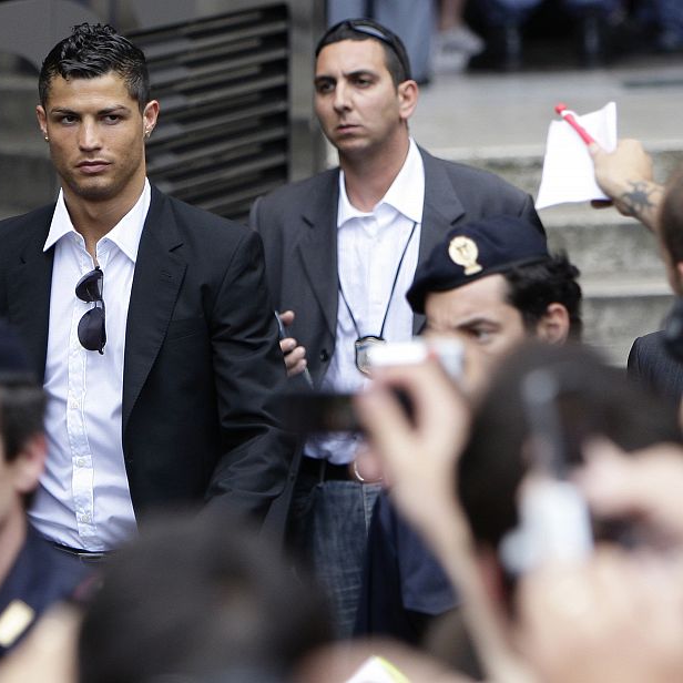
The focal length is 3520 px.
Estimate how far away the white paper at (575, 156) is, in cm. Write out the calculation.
Endpoints: (615, 102), (537, 209)
Physical span ≈ 33.2 cm
Span in pixels = √((615 - 537)² + (209 - 102)²) = 132 px
Distance = focal length · physical span / span in pixels = 3520 · 33.2 / 132 = 885.3 cm
